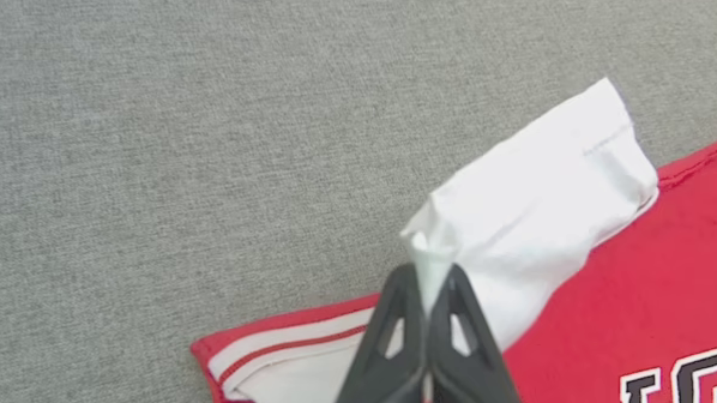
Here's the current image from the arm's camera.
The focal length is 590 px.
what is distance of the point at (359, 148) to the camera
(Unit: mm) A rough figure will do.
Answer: 241 mm, roughly.
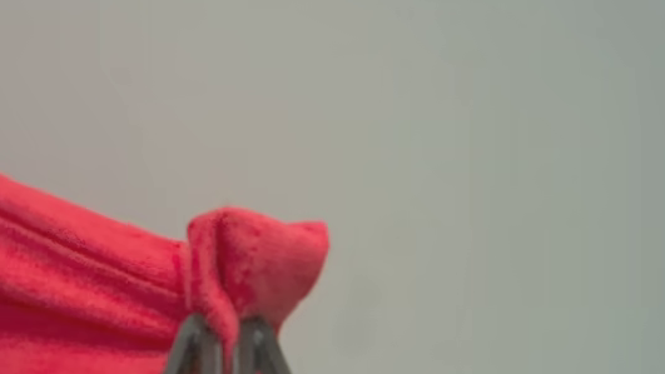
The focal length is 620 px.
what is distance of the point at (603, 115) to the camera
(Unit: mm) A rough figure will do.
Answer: 228 mm, roughly.
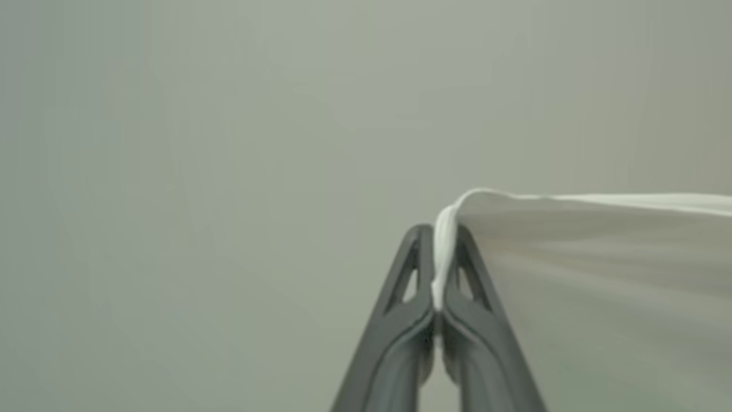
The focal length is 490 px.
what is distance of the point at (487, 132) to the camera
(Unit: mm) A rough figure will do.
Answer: 376 mm, roughly.
